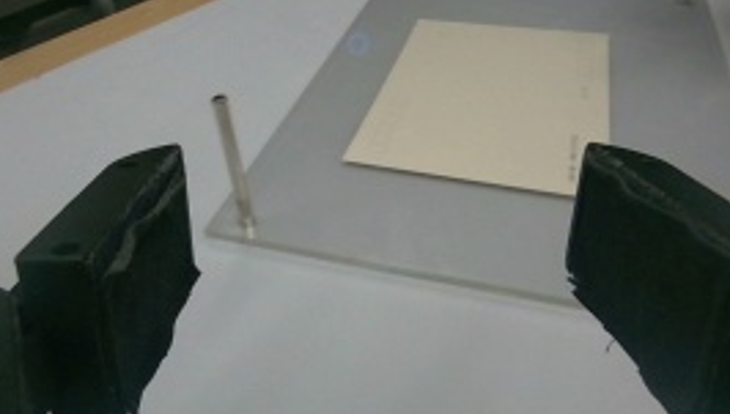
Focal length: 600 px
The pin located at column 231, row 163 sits 27 centimeters from the camera.
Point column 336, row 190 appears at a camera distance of 30 centimeters.
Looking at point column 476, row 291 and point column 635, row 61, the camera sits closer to point column 476, row 291.
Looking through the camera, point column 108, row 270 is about 8 centimeters away.
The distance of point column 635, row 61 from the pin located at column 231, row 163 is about 28 centimeters.
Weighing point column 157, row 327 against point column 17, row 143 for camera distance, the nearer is point column 157, row 327.
